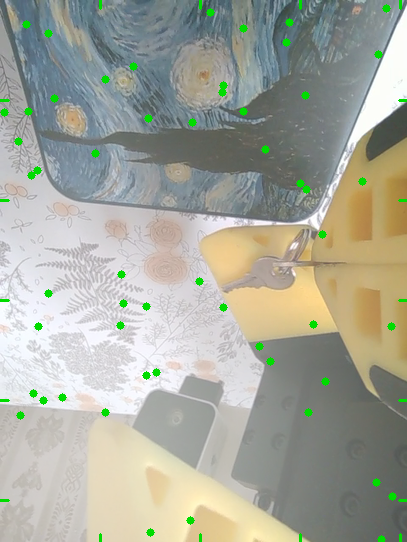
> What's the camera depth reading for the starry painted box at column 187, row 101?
4.9 inches.
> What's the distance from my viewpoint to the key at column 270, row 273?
4.3 inches.
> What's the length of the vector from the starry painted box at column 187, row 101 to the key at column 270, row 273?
2.8 inches.
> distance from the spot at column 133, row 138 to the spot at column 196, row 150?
1.0 inches.
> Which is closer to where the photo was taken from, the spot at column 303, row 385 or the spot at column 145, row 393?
The spot at column 303, row 385.
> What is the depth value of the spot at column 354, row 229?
2.8 inches.
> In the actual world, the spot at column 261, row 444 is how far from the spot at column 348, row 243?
3.7 inches.
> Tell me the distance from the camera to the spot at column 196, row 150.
5.5 inches.
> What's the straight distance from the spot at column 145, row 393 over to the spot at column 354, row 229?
18.6 inches.
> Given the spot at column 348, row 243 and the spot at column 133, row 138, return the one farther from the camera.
The spot at column 133, row 138.
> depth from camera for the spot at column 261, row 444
5.1 inches.
